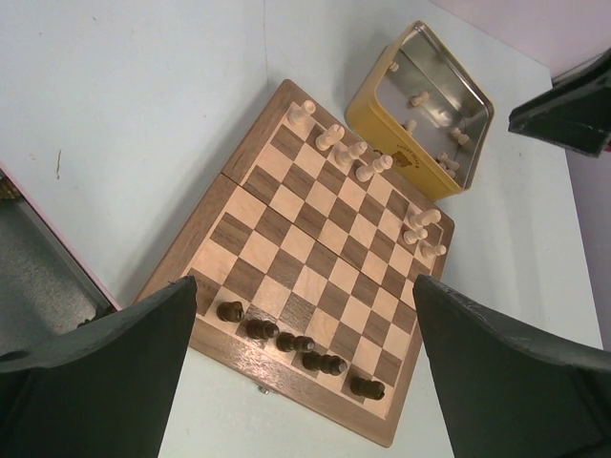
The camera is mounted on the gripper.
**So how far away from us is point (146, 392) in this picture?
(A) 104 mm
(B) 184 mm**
(A) 104 mm

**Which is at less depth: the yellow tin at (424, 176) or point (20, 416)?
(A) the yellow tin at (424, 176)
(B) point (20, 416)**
(B) point (20, 416)

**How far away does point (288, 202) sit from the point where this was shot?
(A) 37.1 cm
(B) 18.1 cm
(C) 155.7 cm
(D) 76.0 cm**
(A) 37.1 cm

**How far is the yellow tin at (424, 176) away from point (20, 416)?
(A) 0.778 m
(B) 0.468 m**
(B) 0.468 m

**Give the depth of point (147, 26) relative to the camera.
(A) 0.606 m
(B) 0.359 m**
(B) 0.359 m

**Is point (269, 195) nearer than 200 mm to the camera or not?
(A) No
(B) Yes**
(A) No

